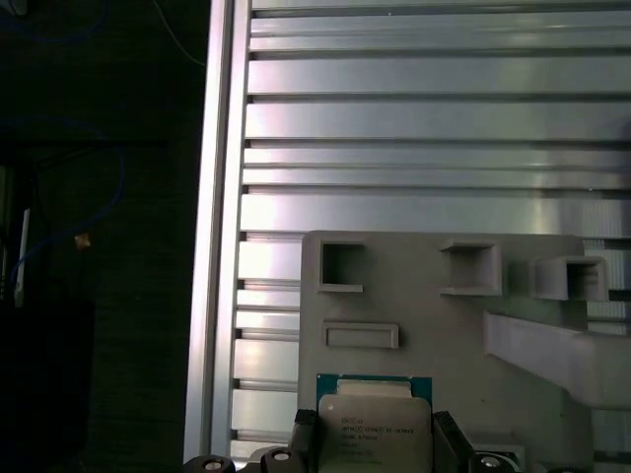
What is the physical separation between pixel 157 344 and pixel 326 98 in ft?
3.346

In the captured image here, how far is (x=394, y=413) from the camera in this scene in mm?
128

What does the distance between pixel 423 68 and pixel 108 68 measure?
1.262 m

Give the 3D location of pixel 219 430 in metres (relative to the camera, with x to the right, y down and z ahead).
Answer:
(-0.078, 0.151, 0.310)

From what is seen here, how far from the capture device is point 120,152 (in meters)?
1.202

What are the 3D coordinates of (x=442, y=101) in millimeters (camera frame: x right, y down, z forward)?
(103, -115, 319)

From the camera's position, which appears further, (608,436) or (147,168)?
(147,168)

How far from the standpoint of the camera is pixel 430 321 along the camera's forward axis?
0.975 feet

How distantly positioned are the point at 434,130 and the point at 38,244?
1273 millimetres

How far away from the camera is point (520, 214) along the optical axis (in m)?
0.305

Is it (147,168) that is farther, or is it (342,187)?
(147,168)

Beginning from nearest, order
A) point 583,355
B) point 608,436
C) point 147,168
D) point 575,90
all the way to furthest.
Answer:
point 583,355, point 608,436, point 575,90, point 147,168

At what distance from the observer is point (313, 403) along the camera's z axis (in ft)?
0.982

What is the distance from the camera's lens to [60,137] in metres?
1.229

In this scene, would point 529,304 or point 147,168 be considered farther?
point 147,168

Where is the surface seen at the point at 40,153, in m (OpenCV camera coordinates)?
(-0.851, -0.272, 1.191)

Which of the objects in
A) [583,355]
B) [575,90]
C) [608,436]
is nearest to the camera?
[583,355]

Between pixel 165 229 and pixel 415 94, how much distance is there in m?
1.001

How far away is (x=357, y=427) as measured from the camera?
129 millimetres

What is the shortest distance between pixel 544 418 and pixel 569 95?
0.830ft

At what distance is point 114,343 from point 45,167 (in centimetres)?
57.5

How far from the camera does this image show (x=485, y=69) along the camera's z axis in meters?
0.318

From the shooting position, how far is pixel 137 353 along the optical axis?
1.132 meters
